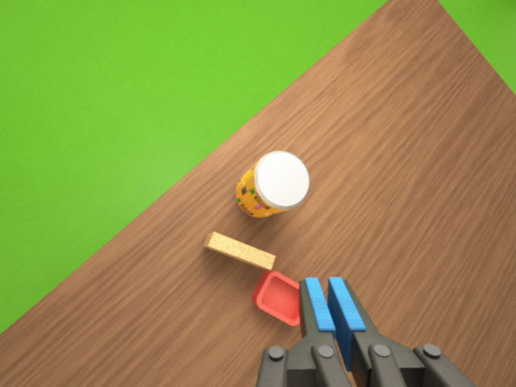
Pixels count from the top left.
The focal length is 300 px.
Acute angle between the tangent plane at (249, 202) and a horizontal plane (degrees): 90
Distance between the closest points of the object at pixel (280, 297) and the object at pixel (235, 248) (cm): 1.1
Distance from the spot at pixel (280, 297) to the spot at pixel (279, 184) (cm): 18.5
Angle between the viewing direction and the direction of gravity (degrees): 19
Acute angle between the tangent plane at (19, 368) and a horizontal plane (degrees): 0
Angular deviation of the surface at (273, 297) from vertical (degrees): 90
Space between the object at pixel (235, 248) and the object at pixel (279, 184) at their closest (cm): 4.8
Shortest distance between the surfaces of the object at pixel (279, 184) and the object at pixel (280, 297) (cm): 8.0
